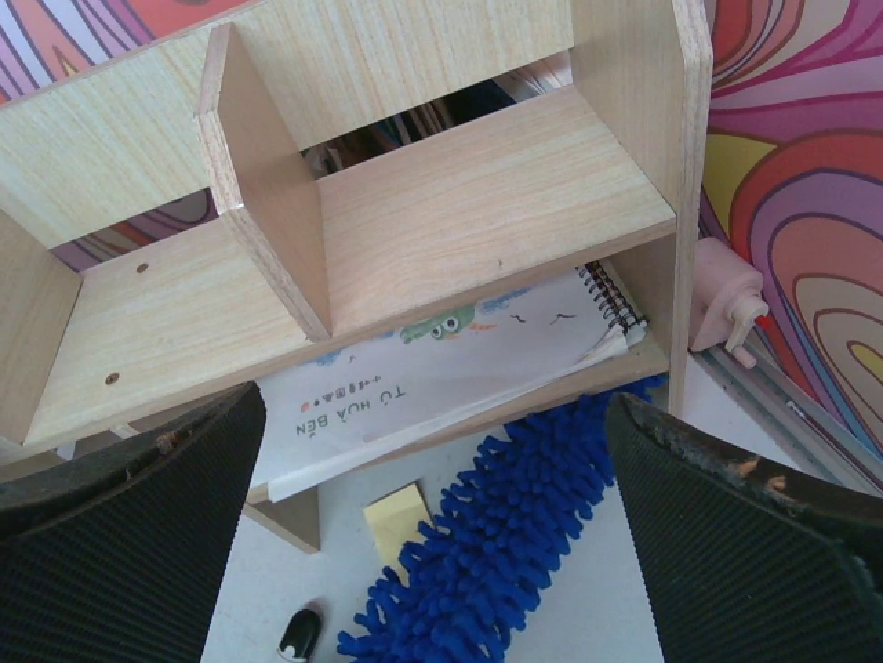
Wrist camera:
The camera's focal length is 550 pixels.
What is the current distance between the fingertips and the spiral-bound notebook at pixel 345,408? 0.253 metres
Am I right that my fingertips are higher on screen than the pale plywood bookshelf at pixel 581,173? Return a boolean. False
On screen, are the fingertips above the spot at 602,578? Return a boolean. True
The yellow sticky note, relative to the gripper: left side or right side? Left
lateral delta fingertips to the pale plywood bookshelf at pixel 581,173 Right 0.077 metres
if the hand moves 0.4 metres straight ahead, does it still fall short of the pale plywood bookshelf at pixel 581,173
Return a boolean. False
